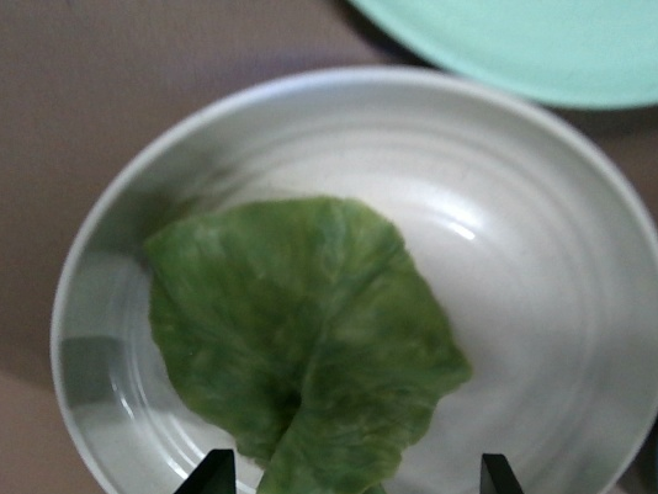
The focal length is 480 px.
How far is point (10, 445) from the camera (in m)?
0.179
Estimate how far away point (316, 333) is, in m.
0.154
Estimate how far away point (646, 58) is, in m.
0.126
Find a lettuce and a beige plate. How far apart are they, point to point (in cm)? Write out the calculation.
Lettuce: pixel (304, 351), depth: about 15.6 cm
Beige plate: pixel (545, 283), depth: about 16.7 cm
Difference across the image: about 8.5 cm
Depth difference = 16.7 - 15.6 = 1.1 cm
Distance = sqrt(difference across the image^2 + depth difference^2) = sqrt(8.5^2 + 1.1^2) = 8.6 cm
